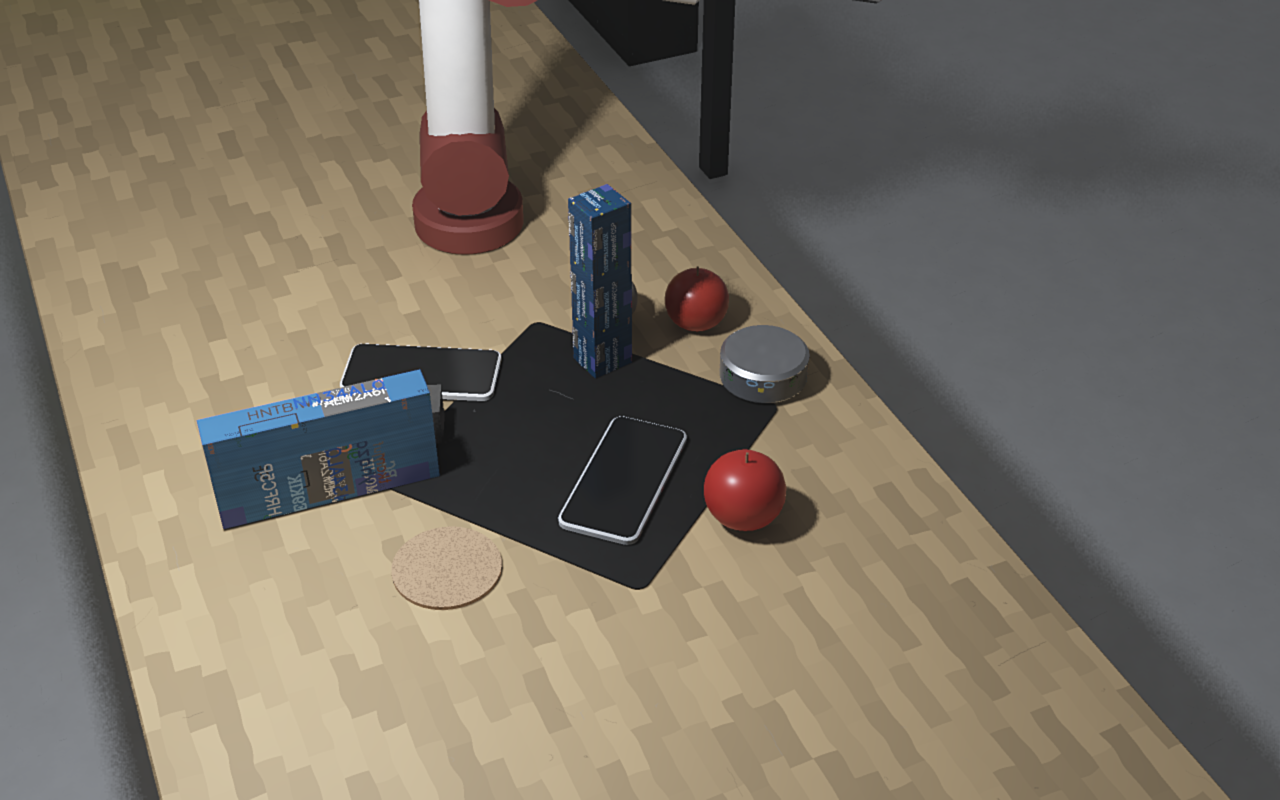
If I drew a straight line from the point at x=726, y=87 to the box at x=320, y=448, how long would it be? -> Approx. 1.69 m
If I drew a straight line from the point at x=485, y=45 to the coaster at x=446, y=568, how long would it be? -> Approx. 0.55 m
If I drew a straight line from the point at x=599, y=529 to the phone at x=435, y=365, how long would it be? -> Approx. 0.28 m
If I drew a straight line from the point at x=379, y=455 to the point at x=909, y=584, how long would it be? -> Approx. 0.47 m
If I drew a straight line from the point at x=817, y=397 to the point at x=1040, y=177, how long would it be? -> Approx. 1.65 m
